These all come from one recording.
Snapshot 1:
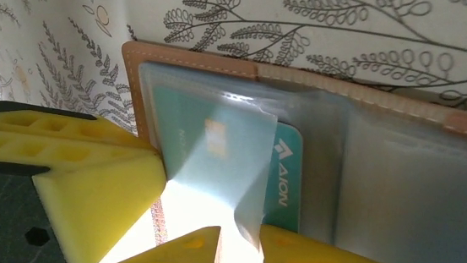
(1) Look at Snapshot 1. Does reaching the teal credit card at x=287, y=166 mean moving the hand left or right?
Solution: right
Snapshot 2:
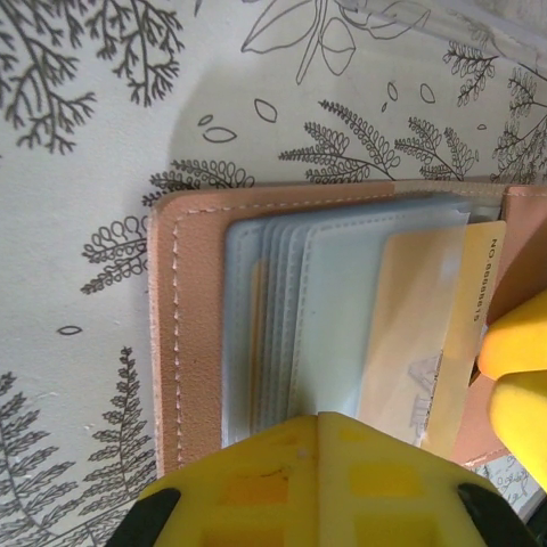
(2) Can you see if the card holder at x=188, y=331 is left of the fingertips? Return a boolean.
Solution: true
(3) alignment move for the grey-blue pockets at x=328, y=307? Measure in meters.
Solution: right 0.002 meters, then up 0.029 meters
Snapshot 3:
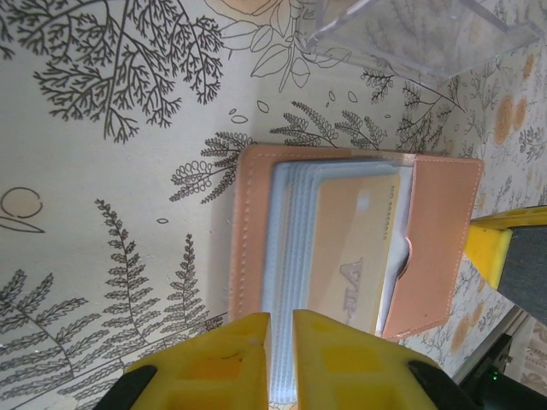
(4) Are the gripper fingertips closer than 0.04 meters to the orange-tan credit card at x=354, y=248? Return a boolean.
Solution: false
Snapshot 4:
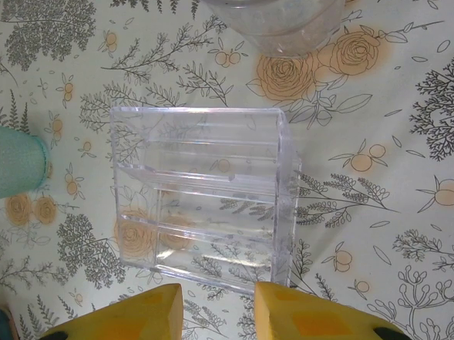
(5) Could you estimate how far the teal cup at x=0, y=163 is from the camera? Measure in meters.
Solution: 0.240 meters
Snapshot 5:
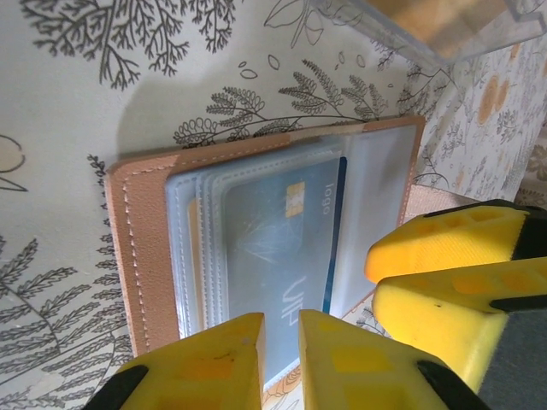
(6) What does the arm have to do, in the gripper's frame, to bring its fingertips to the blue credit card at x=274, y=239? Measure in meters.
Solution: left 0.002 meters, then up 0.014 meters, then forward 0.025 meters
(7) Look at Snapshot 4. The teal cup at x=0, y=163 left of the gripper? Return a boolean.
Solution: true
